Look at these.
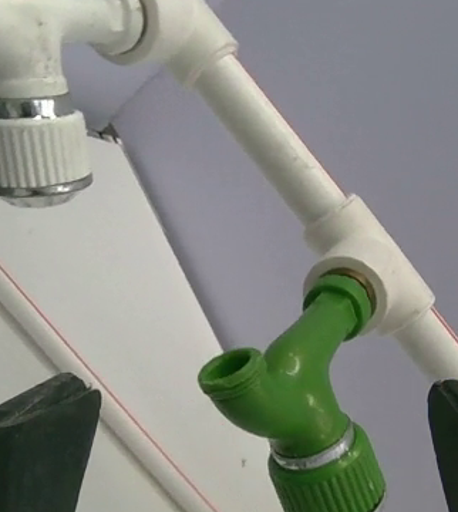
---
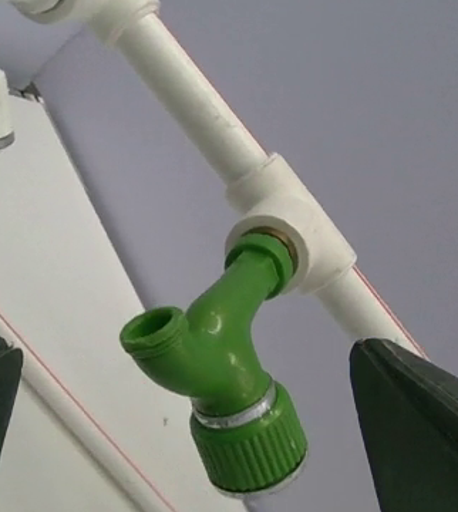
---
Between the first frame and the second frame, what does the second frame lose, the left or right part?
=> left
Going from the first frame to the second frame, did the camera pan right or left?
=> right
